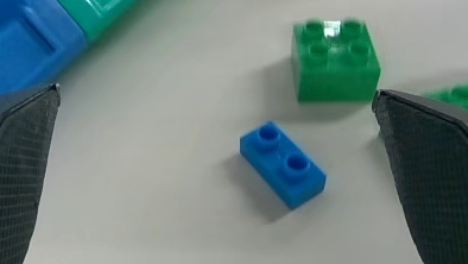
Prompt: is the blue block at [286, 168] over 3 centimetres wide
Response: No.

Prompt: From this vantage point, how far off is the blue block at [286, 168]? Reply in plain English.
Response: It's about 16.2 centimetres away.

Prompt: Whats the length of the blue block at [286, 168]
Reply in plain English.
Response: 3.1 centimetres, roughly.

